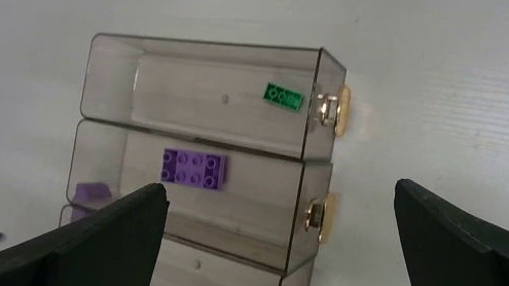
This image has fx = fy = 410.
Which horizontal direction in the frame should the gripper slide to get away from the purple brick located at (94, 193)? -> right
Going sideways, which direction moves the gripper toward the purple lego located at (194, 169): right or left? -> left
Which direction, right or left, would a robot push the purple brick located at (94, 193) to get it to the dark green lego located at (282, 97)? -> right
